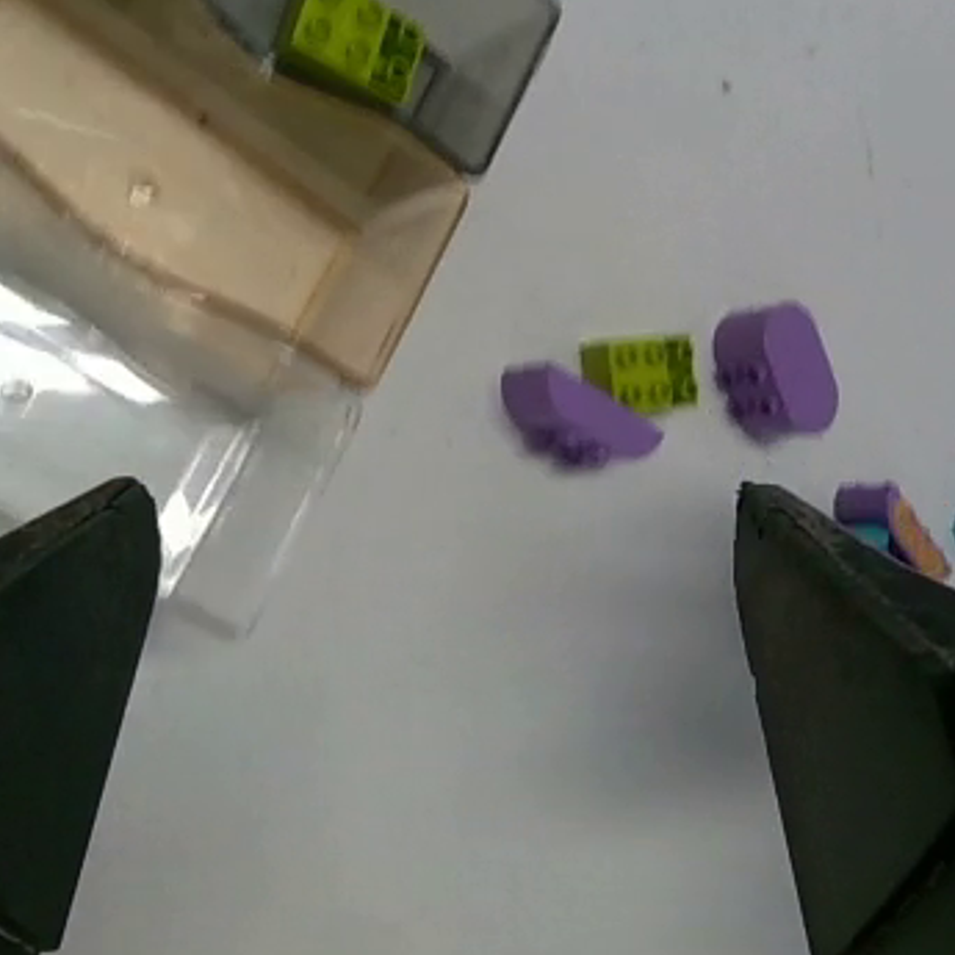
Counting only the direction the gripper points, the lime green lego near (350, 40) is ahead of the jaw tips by 25.8 centimetres.
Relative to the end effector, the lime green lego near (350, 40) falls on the left.
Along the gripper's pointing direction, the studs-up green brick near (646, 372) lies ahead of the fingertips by 21.2 centimetres.
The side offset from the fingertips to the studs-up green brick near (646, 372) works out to 7.3 centimetres right.
